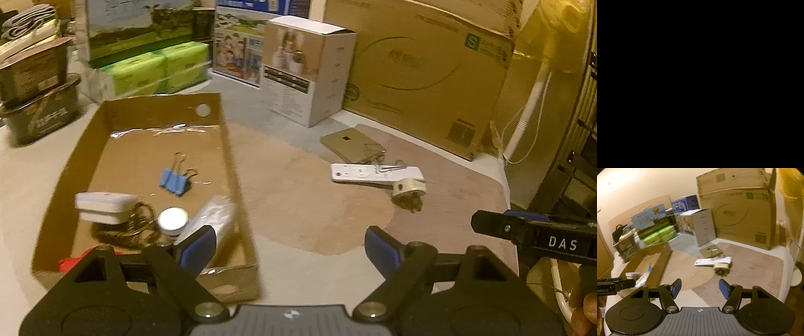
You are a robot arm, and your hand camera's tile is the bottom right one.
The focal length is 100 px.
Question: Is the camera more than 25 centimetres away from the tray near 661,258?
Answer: yes

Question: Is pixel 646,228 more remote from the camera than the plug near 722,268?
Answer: yes

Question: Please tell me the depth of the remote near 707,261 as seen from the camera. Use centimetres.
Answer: approx. 38.0 centimetres

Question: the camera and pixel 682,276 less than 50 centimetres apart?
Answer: yes

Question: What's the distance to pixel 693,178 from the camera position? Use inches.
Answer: approx. 42.2 inches

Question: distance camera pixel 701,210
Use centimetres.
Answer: approx. 45.5 centimetres

